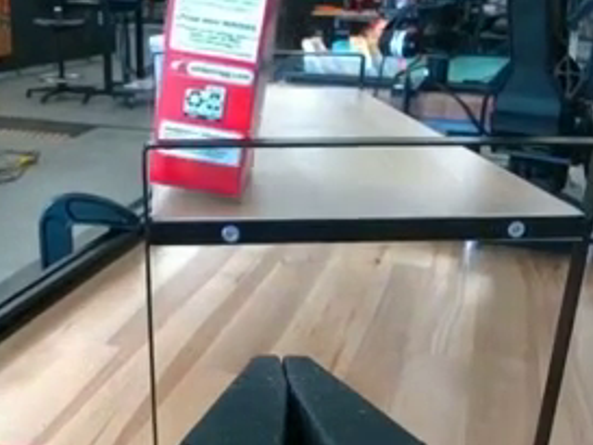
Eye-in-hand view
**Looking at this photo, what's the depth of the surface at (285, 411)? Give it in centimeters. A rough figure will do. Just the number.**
8

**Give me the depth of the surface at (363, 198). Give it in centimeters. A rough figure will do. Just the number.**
34

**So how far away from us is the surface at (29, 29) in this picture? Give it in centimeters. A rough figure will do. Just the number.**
518

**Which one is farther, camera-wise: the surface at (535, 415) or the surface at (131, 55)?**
surface at (131, 55)

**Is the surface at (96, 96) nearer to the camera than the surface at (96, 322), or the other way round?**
surface at (96, 322)

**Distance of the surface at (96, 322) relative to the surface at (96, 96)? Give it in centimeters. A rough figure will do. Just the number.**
561

